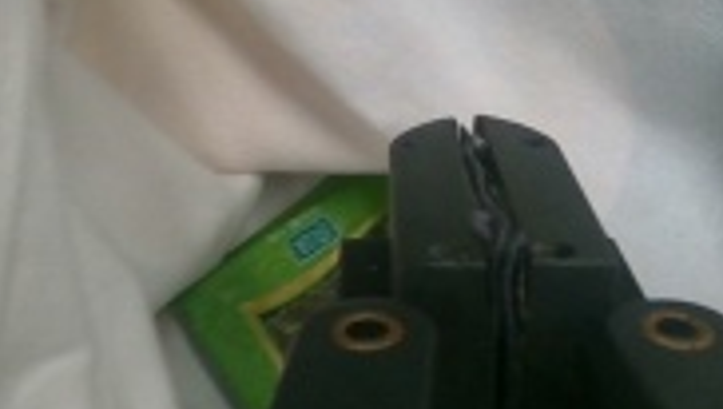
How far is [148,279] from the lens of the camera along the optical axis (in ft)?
0.69

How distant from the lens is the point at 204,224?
0.713ft

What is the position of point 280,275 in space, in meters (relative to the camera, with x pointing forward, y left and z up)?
(0.220, 0.020, -0.018)

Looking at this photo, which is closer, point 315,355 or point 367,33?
point 315,355

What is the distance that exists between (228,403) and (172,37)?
9.0 centimetres

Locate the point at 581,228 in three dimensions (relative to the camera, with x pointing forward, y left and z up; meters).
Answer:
(0.078, -0.020, -0.002)

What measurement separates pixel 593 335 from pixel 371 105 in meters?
0.14

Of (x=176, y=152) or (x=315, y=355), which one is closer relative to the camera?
(x=315, y=355)

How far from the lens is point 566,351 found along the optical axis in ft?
0.25

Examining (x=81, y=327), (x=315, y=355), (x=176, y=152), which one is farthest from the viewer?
(x=176, y=152)

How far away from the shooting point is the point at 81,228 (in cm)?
19.7

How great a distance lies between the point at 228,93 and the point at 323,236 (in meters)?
0.04

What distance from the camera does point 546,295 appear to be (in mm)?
74

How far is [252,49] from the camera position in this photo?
0.682 feet

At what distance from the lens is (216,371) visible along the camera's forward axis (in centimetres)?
21.7

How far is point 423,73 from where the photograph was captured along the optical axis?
0.20m

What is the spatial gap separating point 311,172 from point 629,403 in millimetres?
165
